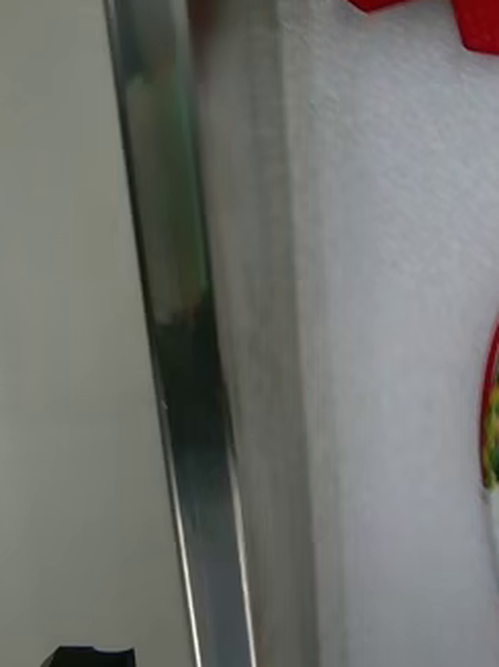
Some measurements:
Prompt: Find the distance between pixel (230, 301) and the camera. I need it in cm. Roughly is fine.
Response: It's about 13 centimeters away.

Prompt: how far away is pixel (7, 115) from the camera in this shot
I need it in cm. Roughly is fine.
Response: 15 centimeters, roughly.

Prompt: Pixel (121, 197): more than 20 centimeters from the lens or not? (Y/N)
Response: N

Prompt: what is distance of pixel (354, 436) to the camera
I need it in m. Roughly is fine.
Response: Around 0.15 meters.

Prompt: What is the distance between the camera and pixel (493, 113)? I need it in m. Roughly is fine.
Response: The depth is 0.13 meters.

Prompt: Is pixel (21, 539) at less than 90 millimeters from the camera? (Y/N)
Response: N

